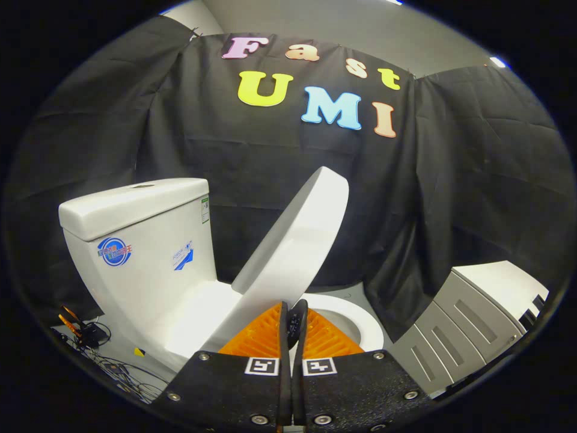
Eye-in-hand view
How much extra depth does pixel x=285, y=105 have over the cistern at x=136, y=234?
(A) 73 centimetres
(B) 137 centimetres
A
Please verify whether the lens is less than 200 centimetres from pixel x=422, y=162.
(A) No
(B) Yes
B
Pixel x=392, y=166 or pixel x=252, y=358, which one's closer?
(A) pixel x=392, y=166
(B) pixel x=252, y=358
B
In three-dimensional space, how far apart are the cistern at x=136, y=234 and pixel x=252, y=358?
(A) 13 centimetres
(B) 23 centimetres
B
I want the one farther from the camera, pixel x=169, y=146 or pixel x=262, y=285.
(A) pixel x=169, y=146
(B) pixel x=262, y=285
A
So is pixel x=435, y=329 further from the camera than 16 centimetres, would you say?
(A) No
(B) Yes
B
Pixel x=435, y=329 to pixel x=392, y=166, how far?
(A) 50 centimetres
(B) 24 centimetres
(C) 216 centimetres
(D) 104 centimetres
D
